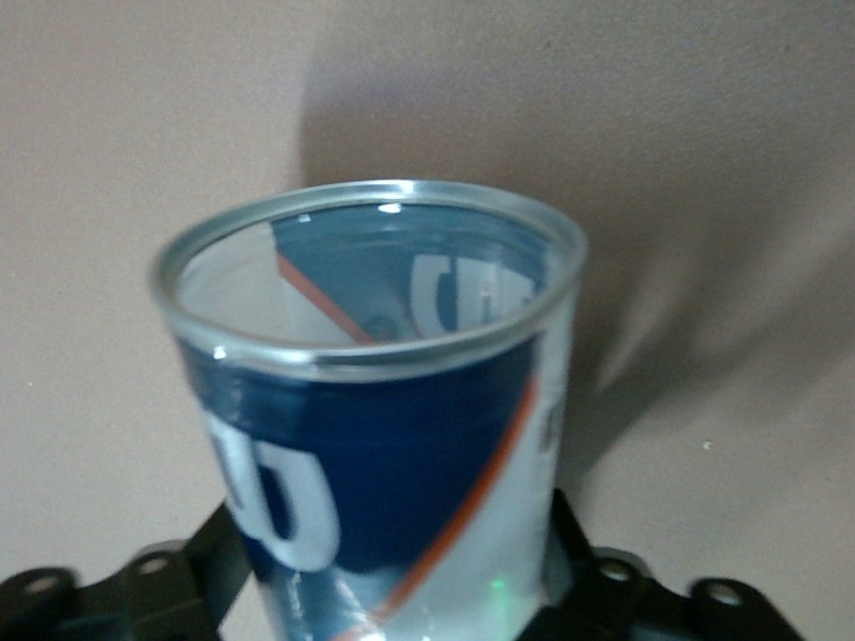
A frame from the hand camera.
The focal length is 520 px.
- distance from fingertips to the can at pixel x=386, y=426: 9.5 cm
